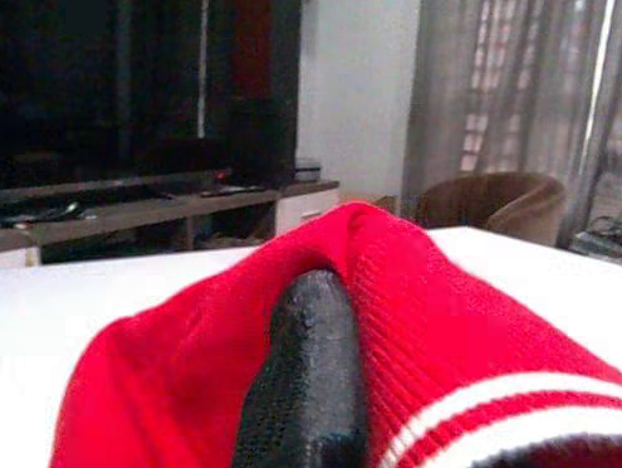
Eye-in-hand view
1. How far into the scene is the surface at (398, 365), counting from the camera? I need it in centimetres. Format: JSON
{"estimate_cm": 6.2}
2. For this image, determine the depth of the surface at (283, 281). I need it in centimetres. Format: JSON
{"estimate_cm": 9.1}
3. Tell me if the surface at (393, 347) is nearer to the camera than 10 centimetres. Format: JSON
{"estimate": true}
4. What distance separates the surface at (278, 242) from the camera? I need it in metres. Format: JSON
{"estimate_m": 0.096}
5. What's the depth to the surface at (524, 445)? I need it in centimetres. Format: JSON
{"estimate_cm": 6.3}
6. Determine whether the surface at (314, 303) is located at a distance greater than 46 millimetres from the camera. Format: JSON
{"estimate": true}
